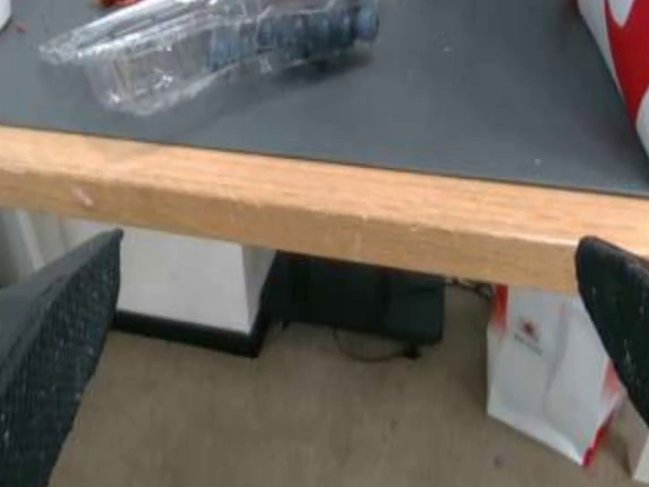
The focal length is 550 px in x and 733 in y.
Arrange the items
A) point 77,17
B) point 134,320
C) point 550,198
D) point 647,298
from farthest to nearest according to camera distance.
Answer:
point 134,320 > point 77,17 > point 550,198 > point 647,298

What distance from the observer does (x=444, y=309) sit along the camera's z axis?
55.32 inches

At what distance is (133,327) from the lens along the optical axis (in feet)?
4.433

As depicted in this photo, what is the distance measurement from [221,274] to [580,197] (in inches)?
40.23

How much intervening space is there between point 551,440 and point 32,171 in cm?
108.7

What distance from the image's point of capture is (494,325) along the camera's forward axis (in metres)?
1.141

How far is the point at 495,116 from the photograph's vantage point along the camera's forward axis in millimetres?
334

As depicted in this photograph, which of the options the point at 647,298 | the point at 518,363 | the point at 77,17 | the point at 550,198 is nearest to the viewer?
the point at 647,298

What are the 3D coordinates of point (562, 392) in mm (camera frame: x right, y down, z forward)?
(458, 217, 1074)

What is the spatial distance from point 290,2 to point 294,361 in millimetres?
977

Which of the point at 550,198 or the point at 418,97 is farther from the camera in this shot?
the point at 418,97

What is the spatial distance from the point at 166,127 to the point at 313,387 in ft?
3.161

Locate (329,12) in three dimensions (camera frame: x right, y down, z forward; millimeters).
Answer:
(3, -117, 368)

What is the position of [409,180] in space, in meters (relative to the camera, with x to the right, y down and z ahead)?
(0.045, -0.024, 0.290)

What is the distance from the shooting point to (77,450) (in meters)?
1.136

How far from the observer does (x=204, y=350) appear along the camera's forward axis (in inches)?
52.08

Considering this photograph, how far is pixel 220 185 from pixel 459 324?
1169 millimetres

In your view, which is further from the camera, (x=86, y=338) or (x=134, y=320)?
(x=134, y=320)

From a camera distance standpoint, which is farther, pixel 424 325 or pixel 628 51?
pixel 424 325

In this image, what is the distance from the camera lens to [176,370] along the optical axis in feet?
4.201

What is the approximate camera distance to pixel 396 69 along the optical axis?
0.387 meters

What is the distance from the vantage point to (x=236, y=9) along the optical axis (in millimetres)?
382

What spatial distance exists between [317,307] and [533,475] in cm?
53.5
